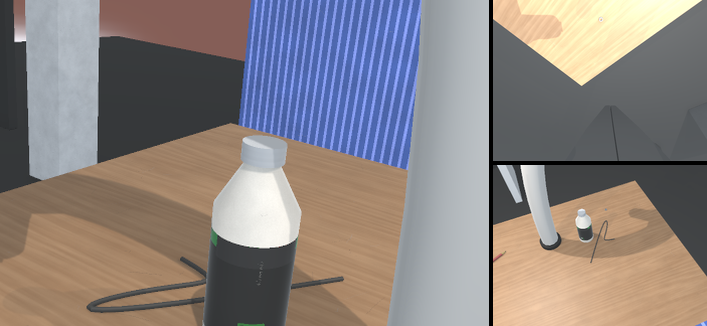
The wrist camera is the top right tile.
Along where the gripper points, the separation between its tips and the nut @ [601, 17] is 29.1 centimetres.
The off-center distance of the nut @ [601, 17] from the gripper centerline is 0.5 centimetres left.
